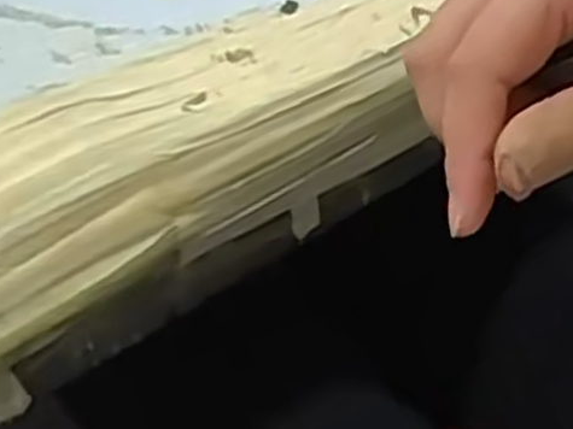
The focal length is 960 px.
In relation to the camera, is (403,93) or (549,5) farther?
(403,93)

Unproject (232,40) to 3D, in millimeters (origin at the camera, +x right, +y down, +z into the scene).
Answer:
(-21, -69, 393)

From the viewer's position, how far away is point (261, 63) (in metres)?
0.383

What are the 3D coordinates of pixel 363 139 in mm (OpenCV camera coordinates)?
(32, -31, 393)

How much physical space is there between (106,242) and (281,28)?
0.133 metres

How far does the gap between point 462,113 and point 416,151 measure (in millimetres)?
180

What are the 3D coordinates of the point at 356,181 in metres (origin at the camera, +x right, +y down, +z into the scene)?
(0.030, -0.014, 0.411)

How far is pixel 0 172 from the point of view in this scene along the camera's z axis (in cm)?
32.1

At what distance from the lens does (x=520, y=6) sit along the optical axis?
24.9 centimetres

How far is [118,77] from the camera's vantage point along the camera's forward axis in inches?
14.67

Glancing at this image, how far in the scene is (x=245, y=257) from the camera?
38.9 centimetres

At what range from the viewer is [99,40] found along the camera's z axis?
0.398 m

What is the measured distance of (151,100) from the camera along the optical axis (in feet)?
1.174

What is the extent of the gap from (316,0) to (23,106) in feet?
0.452

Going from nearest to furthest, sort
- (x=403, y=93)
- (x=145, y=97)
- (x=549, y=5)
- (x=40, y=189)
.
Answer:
(x=549, y=5), (x=40, y=189), (x=145, y=97), (x=403, y=93)

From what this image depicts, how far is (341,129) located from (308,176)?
0.023m

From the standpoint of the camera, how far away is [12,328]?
0.305 metres

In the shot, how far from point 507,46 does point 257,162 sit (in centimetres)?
12.9

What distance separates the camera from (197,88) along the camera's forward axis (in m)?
0.366

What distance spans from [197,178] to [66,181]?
0.146 ft

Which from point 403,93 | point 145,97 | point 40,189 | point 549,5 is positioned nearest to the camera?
point 549,5

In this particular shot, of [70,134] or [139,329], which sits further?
[139,329]
